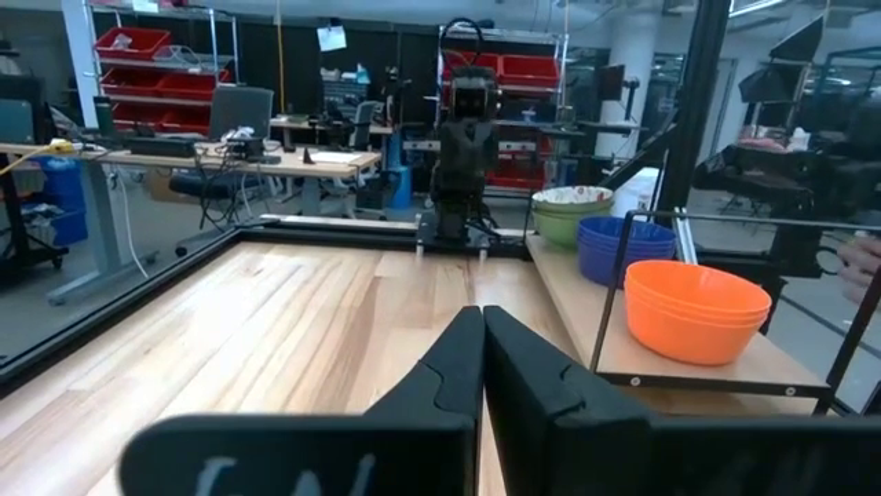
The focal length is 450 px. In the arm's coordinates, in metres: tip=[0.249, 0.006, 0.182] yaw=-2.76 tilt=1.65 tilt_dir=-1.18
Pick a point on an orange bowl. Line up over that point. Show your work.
Orange bowl: at (698, 343)
Spot straight below the gripper: below the image
Gap right in the image ≈ 0.214 m
Gap up in the image ≈ 0.243 m
Image right, in the arm's axes = (cos(yaw), sin(yaw)) = (cos(-2.76), sin(-2.76)) = (-0.928, -0.372)
Image up, in the arm's axes = (-sin(yaw), cos(yaw)) = (0.372, -0.928)
Move = gap right × image right + gap up × image up = 0.214 × (-0.928, -0.372) + 0.243 × (0.372, -0.928) = (-0.108, -0.305) m
New position = tip + move = (0.249, 0.006) + (-0.108, -0.305) = (0.141, -0.299) m
Distance to move = √((-0.108)² + (-0.305)²) = 0.324 m
Already lined up (within 0.02 m)? 0.324 ≥ 0.02, so no
